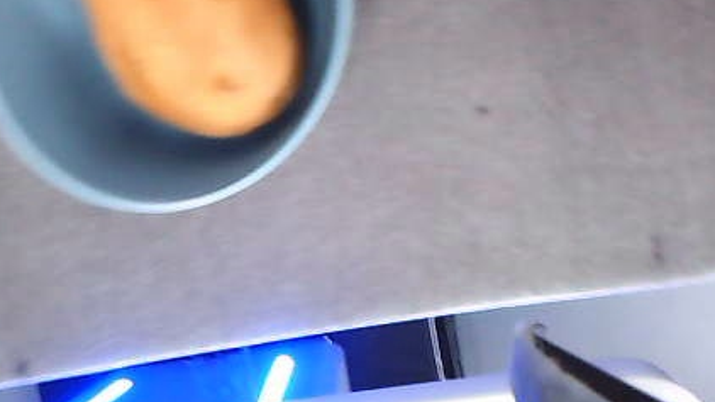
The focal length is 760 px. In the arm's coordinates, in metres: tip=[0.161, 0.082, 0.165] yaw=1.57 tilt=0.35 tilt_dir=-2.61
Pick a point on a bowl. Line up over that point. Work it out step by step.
Bowl: pixel (41, 50)
Spot straight below the gripper: (331, 244)
Offset right in the picture ~ -0.099 m
Offset up in the picture ~ 0.069 m
Picture right, in the arm's axes = (cos(yaw), sin(yaw)) = (cos(1.57), sin(1.57)) = (0.001, 1.000)
Picture up, in the arm's axes = (-sin(yaw), cos(yaw)) = (-1.000, 0.001)
Move = offset right * picture right + offset up * picture up = -0.099 * (0.001, 1.000) + 0.069 * (-1.000, 0.001) = (-0.069, -0.099) m
Goal = tip + move = (0.161, 0.082) + (-0.069, -0.099) = (0.092, -0.017) m
Distance to move = sqrt((-0.069)**2 + (-0.099)**2) = 0.121 m
Lined up before moving (within 0.02 m)? 0.121 >= 0.02, so no
